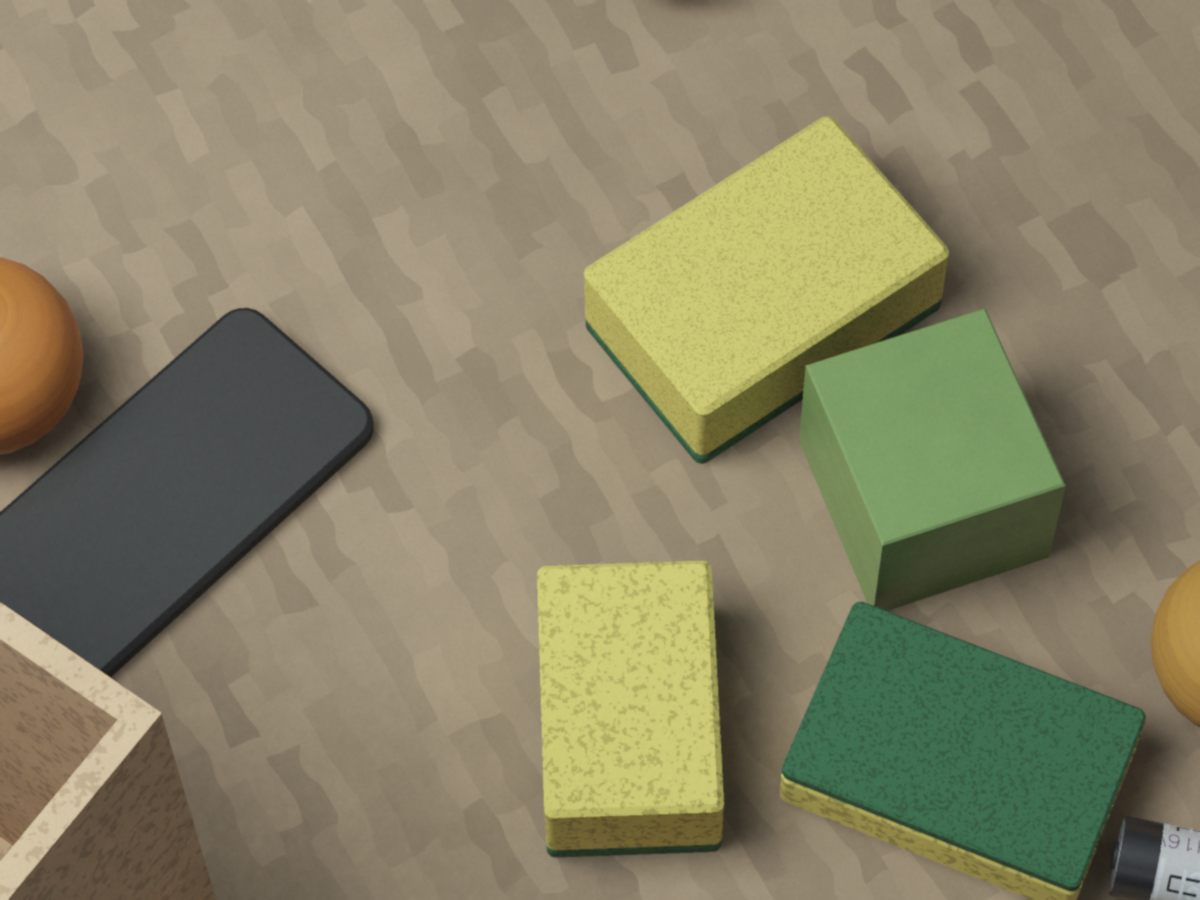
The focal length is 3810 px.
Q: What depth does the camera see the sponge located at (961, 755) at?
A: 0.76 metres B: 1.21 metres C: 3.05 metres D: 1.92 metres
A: B
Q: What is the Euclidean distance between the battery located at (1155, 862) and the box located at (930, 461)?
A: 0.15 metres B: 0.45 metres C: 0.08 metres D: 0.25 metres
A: A
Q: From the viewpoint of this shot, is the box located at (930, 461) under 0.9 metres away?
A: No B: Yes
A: A
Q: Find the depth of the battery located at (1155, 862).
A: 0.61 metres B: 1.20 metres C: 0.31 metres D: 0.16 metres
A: B
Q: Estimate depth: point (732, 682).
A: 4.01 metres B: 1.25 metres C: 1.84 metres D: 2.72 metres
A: B
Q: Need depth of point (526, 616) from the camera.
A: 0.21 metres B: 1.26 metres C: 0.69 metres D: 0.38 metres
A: B
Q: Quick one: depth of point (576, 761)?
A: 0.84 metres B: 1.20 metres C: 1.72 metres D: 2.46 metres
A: B
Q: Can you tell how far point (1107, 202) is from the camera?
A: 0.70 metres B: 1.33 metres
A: B
